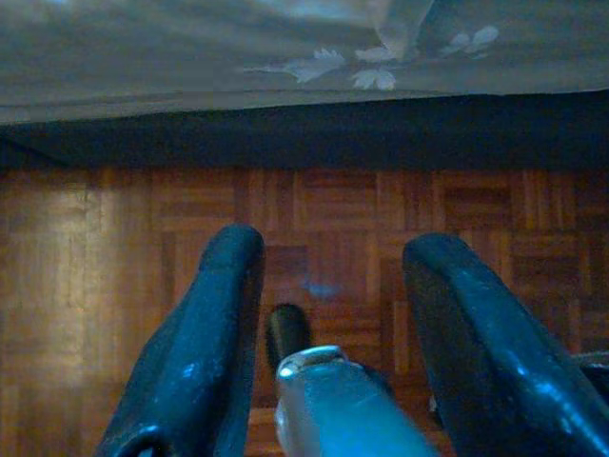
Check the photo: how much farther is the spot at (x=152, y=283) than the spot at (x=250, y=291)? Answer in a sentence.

Seen from the camera, the spot at (x=152, y=283) lies further off than the spot at (x=250, y=291) by about 22.3 inches.

